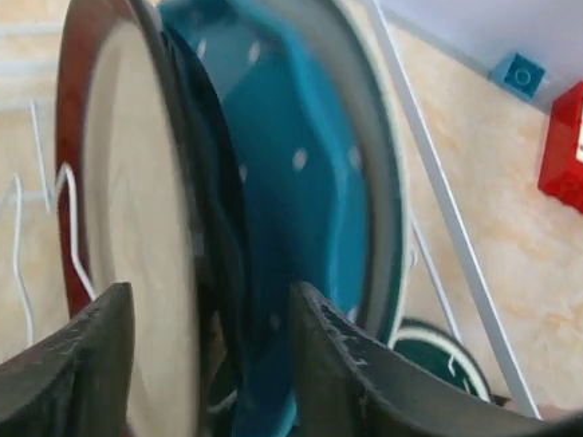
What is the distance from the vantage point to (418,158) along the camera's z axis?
445 millimetres

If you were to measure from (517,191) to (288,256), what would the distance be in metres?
0.324

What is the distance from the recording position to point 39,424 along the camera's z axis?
68 millimetres

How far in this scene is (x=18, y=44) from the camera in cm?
36.9

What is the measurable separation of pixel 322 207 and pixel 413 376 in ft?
0.328

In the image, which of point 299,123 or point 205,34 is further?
point 205,34

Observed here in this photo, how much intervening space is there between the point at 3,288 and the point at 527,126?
1.371ft

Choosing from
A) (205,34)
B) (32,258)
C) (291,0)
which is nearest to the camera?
(291,0)

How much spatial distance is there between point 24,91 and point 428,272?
296 millimetres

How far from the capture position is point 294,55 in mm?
192

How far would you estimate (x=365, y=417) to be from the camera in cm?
7.8

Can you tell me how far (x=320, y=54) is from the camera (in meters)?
0.192

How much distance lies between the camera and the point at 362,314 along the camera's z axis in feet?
0.611

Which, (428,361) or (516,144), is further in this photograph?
(516,144)

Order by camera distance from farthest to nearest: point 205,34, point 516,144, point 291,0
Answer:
point 516,144
point 205,34
point 291,0

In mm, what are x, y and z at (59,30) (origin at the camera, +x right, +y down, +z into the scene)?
(-158, -128, 378)

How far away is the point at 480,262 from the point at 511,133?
0.124m

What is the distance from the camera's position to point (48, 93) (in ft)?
1.188

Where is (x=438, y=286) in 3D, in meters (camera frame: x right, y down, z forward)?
(0.095, 0.044, 0.394)

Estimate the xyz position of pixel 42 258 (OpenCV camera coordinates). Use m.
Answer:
(-0.145, 0.023, 0.324)

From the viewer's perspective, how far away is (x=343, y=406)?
0.089 meters

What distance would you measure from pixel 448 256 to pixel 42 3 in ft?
1.102

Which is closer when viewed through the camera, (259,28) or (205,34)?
(259,28)
